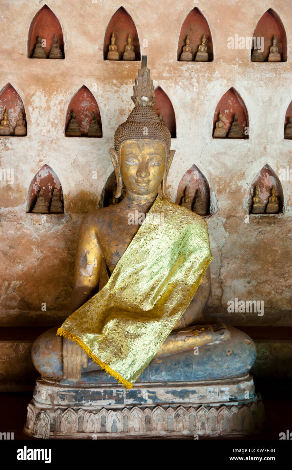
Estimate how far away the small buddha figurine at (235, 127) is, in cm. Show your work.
Endpoints: (236, 114), (228, 138)
Physical size ≈ 23.1 cm
Size in the image = √((236 - 228)² + (138 - 114)²) = 25 px
Focal length ≈ 540 px
Depth = focal length × physical size / size in the image = 540 × 23.1 / 25 = 499.0 cm
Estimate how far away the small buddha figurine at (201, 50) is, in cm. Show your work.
Endpoints: (203, 35), (202, 61)
Physical size ≈ 23.4 cm
Size in the image = √((203 - 202)² + (61 - 35)²) = 26 px
Depth = focal length × physical size / size in the image = 540 × 23.4 / 26 = 486.0 cm
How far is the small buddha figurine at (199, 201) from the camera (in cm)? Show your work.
Endpoints: (197, 188), (202, 215)
Physical size ≈ 24.3 cm
Size in the image = √((202 - 197)² + (215 - 188)²) = 27 px
Depth = focal length × physical size / size in the image = 540 × 24.3 / 27 = 486.0 cm
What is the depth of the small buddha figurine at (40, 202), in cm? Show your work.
Endpoints: (42, 188), (32, 212)
Physical size ≈ 22.9 cm
Size in the image = √((42 - 32)² + (212 - 188)²) = 26 px
Depth = focal length × physical size / size in the image = 540 × 22.9 / 26 = 475.6 cm
